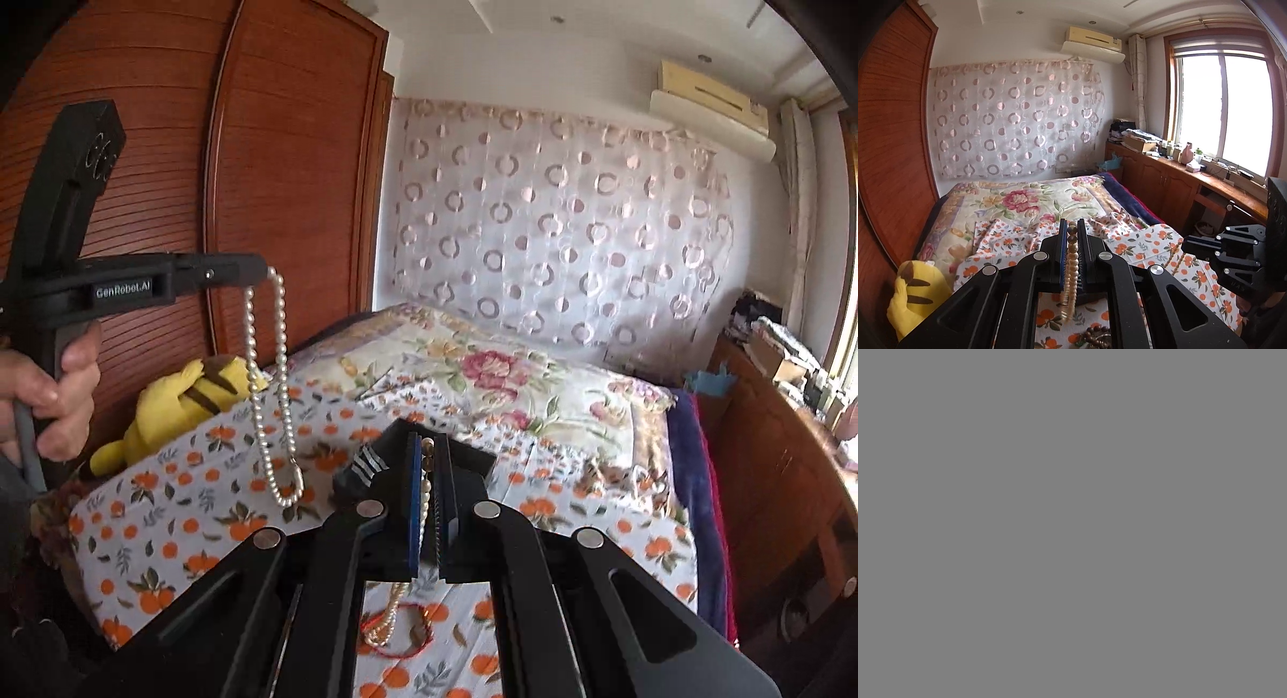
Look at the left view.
Query: Tell me the distance from the camera to the wooden wardrobe seen at (290, 187).
Result: About 925 millimetres
Query: I need the depth offset of the point at (336, 221) relative to the point at (167, 368), please.
Result: About 462 millimetres
Query: Depth reading at the point at (436, 400)?
Result: About 1003 millimetres
Query: Which is farther out, the point at (415, 251) or the orange-print cloth seen at (177, 515)?
Result: The point at (415, 251)
